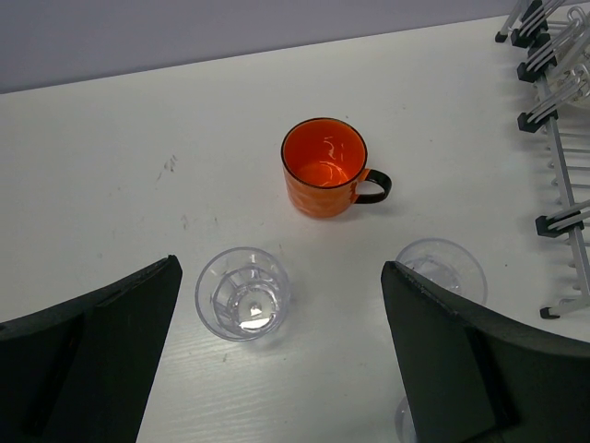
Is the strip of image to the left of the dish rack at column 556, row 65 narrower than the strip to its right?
no
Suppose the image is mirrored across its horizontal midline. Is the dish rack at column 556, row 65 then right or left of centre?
right
